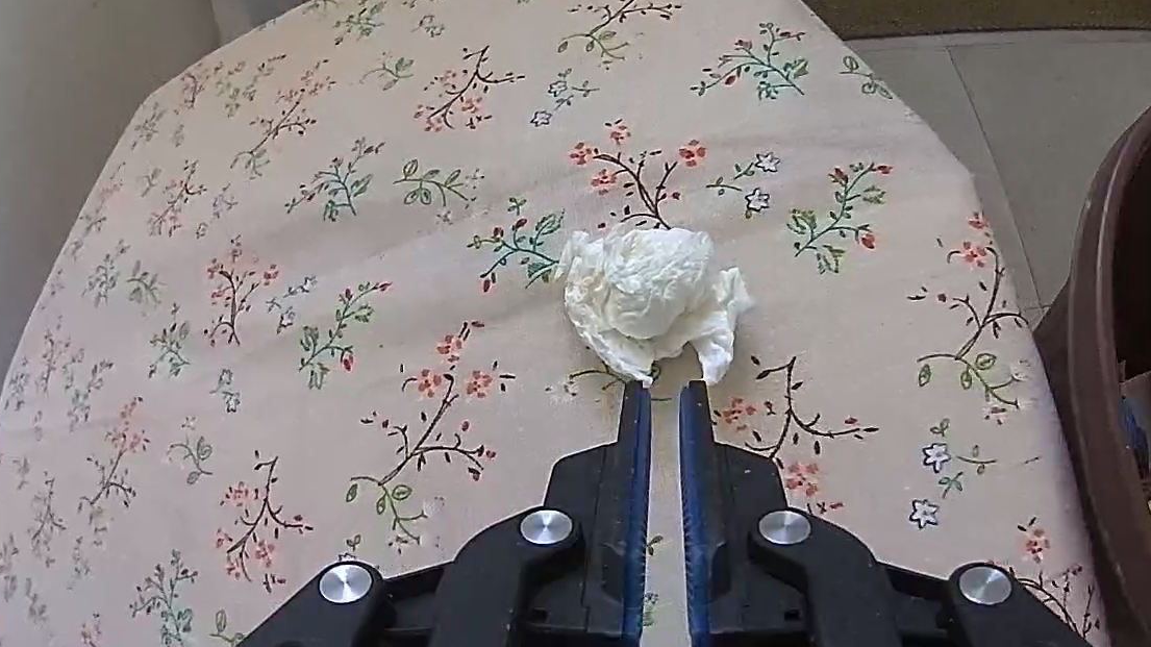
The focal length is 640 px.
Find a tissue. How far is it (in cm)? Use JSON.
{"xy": [647, 295], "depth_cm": 20.6}
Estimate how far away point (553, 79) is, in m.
0.292
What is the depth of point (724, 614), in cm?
6.3
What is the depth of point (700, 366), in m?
0.206
